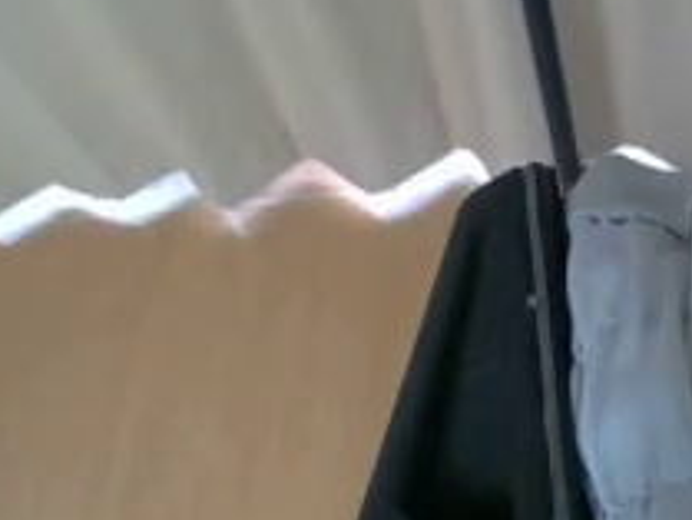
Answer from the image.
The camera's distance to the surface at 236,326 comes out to 1.37 m.
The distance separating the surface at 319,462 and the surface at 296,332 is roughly 0.18 m.
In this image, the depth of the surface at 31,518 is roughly 1.32 m.
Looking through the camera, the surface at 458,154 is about 1.35 m away.
